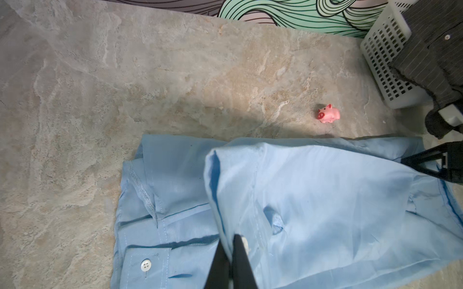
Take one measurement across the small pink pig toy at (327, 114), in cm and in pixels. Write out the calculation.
Real span ≈ 4.1 cm
Opposite edges: (318, 119), (337, 109)
Apparent span = √((337 − 318)² + (119 − 109)²) = 21 px
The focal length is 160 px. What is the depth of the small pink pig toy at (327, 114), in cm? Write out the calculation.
Depth = focal length × real span ÷ apparent span = 160 × 4.1 ÷ 21 = 31.2 cm
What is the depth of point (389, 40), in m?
0.372
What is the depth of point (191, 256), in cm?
21.0
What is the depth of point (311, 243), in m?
0.240
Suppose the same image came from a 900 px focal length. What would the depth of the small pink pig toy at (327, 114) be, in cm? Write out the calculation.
Depth = focal length × real span ÷ apparent span = 900 × 4.1 ÷ 21 = 175.7 cm
